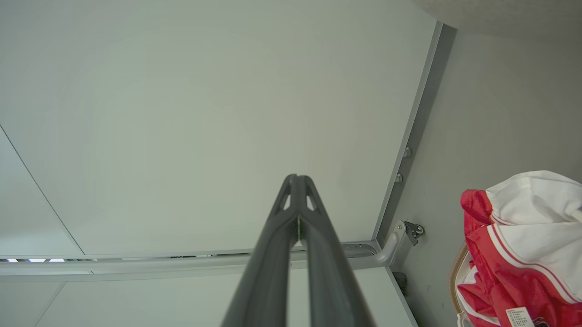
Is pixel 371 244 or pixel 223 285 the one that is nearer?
pixel 223 285

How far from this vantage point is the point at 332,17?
0.53 m

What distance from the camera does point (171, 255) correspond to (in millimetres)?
879

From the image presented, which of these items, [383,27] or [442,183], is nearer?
[383,27]

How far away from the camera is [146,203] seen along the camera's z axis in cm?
73.7

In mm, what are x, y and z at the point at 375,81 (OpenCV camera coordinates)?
(233, -221, 611)

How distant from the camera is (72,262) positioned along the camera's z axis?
2.436 feet

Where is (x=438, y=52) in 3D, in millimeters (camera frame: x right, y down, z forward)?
(417, -311, 617)

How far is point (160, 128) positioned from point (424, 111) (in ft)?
2.65

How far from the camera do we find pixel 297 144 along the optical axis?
2.264 ft

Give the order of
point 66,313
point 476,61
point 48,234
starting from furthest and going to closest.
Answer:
1. point 48,234
2. point 66,313
3. point 476,61

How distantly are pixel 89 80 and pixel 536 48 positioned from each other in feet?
3.21

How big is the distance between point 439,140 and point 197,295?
2.913 ft

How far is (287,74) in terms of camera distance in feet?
1.92

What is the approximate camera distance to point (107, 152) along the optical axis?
0.63m

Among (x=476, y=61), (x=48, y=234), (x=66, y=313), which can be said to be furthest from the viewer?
(x=48, y=234)

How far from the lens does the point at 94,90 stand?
549 millimetres

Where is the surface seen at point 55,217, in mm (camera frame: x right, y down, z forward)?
(-776, 183, 696)

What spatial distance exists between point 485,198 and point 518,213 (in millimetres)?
54

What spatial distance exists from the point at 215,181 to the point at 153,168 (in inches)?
7.32

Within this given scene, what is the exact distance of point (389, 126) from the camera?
0.68 meters

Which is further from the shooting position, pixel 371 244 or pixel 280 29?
pixel 371 244

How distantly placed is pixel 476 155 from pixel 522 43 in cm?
24.9
